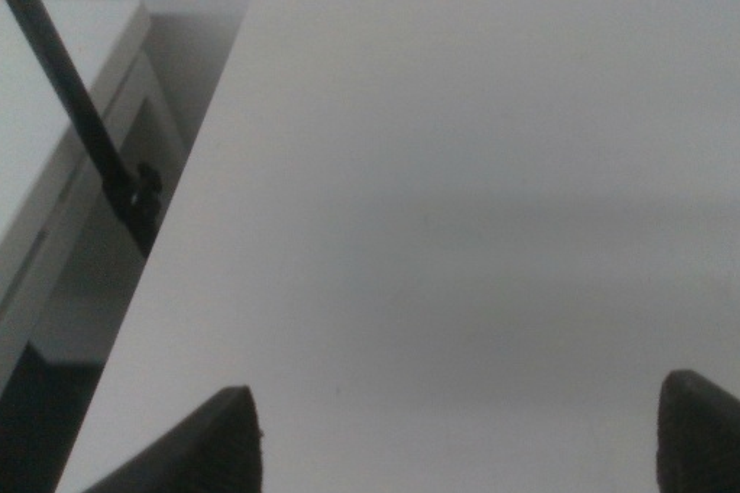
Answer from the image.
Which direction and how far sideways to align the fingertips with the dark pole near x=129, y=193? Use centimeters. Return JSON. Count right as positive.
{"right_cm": -23.5}

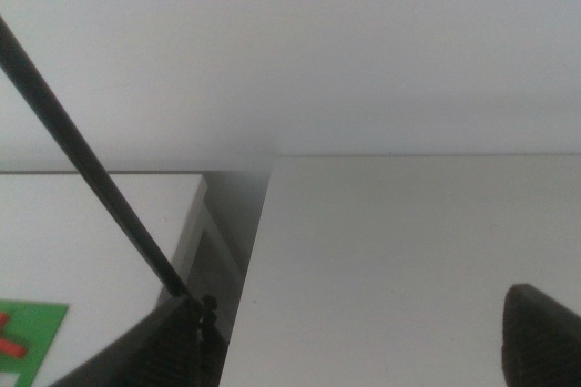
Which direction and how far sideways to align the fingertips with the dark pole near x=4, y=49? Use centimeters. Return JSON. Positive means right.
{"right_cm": -22.6}

